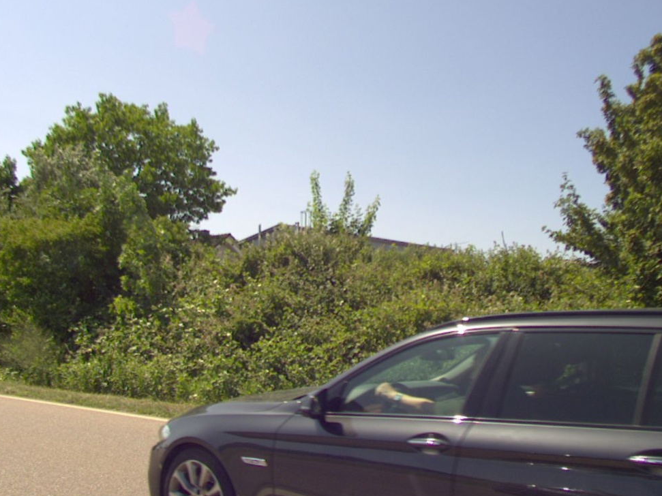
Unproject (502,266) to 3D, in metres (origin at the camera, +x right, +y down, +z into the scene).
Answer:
(3.54, 0.38, 14.24)

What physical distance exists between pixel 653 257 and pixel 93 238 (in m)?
14.4

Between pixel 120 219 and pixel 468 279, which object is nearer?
pixel 468 279

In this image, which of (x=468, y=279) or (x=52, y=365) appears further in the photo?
(x=52, y=365)

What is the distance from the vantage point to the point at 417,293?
13.3 metres

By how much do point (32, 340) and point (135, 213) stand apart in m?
4.76

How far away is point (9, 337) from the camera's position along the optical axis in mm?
19199

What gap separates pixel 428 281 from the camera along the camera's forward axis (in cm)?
1447

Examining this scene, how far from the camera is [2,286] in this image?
66.0 feet

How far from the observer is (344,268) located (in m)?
15.4

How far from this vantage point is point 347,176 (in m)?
23.3

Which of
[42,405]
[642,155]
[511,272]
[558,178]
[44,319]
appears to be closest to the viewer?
[642,155]

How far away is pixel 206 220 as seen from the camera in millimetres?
38154

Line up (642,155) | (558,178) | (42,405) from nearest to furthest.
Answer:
1. (642,155)
2. (558,178)
3. (42,405)

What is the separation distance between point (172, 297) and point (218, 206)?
21174 mm

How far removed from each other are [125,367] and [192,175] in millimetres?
24925

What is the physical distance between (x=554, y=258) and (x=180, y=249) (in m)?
11.4

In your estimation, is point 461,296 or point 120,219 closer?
point 461,296

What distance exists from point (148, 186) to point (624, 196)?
27.6 meters

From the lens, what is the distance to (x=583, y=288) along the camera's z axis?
12218mm

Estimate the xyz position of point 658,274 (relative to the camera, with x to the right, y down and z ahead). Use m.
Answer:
(4.46, 0.36, 9.42)

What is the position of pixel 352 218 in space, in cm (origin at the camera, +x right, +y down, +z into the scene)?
(70, -91, 2217)

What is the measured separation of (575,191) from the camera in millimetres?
10513
